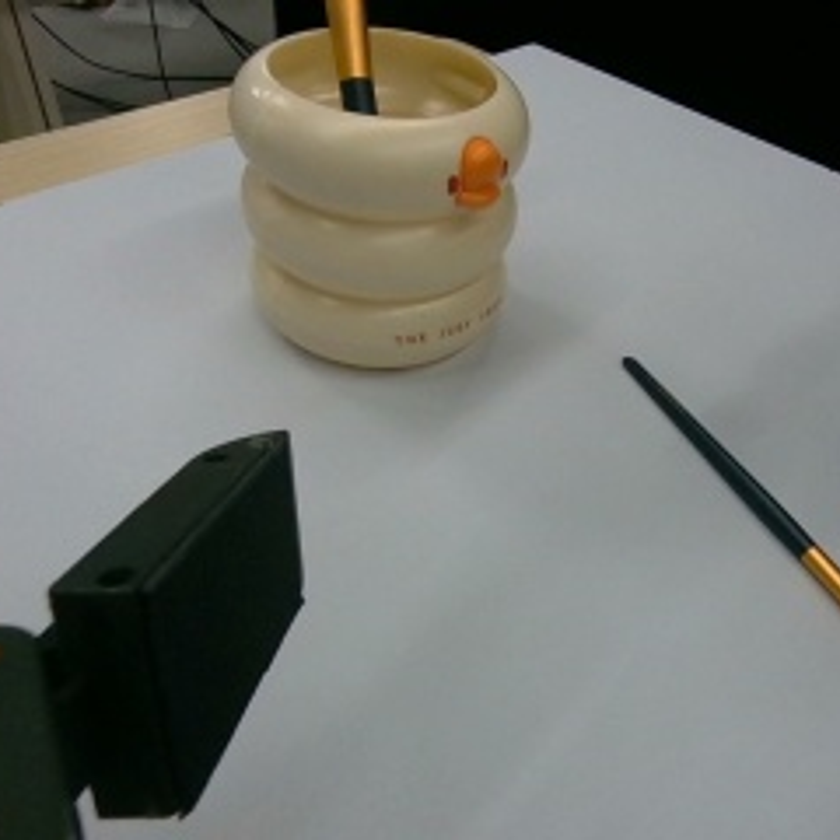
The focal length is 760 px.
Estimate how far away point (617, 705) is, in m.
0.21
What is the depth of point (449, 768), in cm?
19.7
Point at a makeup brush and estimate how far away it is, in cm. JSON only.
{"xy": [358, 82], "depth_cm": 27.2}
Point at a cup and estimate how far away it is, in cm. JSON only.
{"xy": [376, 194], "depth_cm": 23.8}
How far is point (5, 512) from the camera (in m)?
0.23
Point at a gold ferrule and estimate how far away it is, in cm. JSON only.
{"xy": [817, 561], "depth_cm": 25.2}
